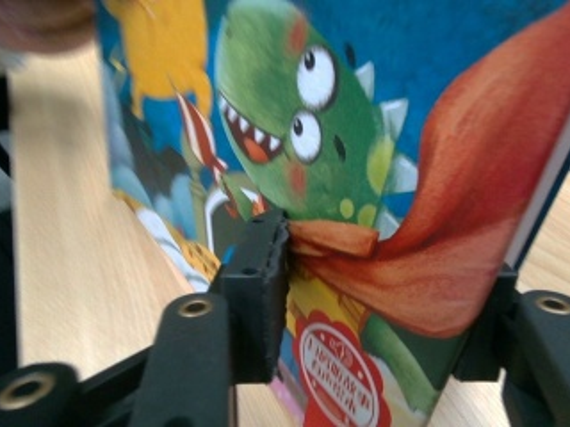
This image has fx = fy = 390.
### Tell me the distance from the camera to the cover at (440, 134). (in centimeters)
5.7 cm, roughly.

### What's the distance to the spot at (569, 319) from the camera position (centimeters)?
It's roughly 5.8 cm from the lens.

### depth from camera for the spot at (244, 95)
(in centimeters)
That's 9.7 cm.

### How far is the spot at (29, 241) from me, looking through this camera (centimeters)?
21.9 cm.

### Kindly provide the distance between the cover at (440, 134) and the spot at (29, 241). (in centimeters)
I get 22.9 cm.

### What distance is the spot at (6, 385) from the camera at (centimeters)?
That's 5.6 cm.

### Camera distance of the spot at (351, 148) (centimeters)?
7.3 cm or so.

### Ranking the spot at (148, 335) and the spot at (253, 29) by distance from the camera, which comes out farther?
The spot at (148, 335) is the farther one.

